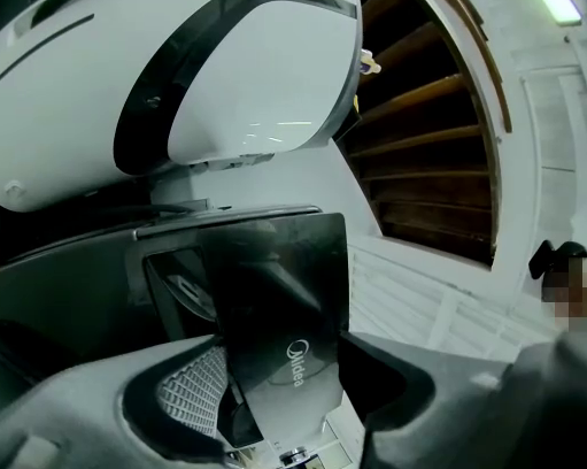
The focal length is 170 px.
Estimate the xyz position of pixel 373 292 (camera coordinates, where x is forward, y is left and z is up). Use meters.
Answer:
(2.497, -1.269, -0.898)

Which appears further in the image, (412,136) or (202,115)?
(412,136)

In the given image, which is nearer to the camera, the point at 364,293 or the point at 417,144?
the point at 417,144

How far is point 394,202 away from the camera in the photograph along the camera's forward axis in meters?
1.756

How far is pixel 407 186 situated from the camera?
1419mm

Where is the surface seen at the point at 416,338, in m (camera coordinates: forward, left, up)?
(1.737, -1.595, -1.309)

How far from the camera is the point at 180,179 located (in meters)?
1.325

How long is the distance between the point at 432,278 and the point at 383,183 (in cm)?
107.3

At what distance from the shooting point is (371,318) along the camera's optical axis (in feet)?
8.396

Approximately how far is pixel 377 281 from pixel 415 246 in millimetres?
995

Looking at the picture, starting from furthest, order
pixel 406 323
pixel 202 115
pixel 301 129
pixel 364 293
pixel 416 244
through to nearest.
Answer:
pixel 364 293 > pixel 406 323 > pixel 416 244 > pixel 301 129 > pixel 202 115

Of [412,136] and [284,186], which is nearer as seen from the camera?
[412,136]

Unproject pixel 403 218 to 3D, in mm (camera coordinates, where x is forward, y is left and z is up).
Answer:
(1664, -1160, 178)

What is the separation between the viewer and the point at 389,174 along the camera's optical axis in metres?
1.410

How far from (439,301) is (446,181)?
1296mm

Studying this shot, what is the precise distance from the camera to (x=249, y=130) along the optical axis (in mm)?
297

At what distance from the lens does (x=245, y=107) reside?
251mm

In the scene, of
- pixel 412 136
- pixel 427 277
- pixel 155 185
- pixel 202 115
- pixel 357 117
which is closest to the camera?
pixel 202 115

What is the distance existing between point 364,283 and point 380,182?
1.692 m

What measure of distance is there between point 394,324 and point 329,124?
270.3 centimetres

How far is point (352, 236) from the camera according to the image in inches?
78.38

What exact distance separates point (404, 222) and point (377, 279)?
1.115m

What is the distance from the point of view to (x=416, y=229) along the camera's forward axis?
1682mm
